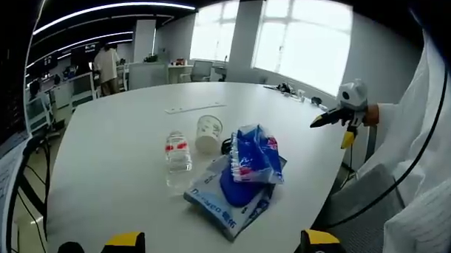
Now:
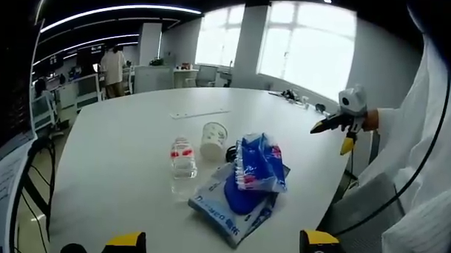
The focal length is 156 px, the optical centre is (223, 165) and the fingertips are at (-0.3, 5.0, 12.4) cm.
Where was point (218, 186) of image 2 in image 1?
[214, 179]
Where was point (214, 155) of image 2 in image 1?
[209, 147]
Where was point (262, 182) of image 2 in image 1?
[258, 174]
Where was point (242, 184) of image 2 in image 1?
[237, 176]
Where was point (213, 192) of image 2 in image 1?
[208, 184]
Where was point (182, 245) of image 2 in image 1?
[178, 240]
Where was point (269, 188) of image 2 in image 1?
[265, 179]
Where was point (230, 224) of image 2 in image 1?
[226, 217]
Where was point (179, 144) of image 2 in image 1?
[173, 137]
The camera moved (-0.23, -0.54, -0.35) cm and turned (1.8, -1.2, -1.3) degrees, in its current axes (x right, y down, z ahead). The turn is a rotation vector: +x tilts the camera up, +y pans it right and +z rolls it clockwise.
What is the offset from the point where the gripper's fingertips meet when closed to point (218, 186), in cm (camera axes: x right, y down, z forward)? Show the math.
Same point in image 1: (214, 179)
Lens distortion: small
Corrected for the turn = (214, 179) rotated by (-1.8, 1.2, 1.3) degrees = (217, 184)
Disparity in y = 184 − 186 = -2 px, too small to triangulate
Depth by eye ≈ 28.3 cm
Right of the camera ≈ -0.8 cm
Down from the camera ≈ 4.0 cm
From the fingertips = (right, down, depth) − fingertips = (-0.8, 4.0, 28.3) − (-0.3, 5.0, 12.4) = (-0.5, -1.0, 15.9) cm
Would closing now pinch that exact spot? no
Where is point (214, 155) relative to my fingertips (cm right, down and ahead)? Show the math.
Same point in image 1: (209, 147)
Lens distortion: small
Corrected for the turn = (209, 147) rotated by (-1.8, 1.2, 1.3) degrees = (213, 152)
Disparity in y = 152 − 155 = -3 px, too small to triangulate
Depth by eye ≈ 37.3 cm
Right of the camera ≈ -2.0 cm
Down from the camera ≈ -2.4 cm
From the fingertips = (right, down, depth) − fingertips = (-2.0, -2.4, 37.3) − (-0.3, 5.0, 12.4) = (-1.7, -7.4, 24.9) cm
Would closing now pinch that exact spot? no
